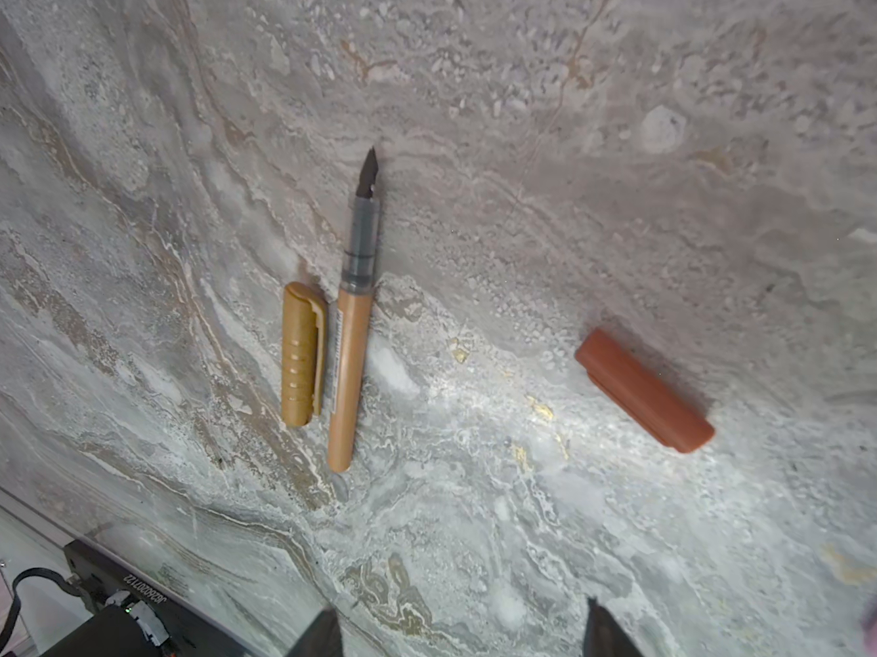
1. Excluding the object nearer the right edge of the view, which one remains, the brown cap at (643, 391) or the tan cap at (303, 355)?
the tan cap
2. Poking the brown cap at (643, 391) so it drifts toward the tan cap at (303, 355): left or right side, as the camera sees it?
right
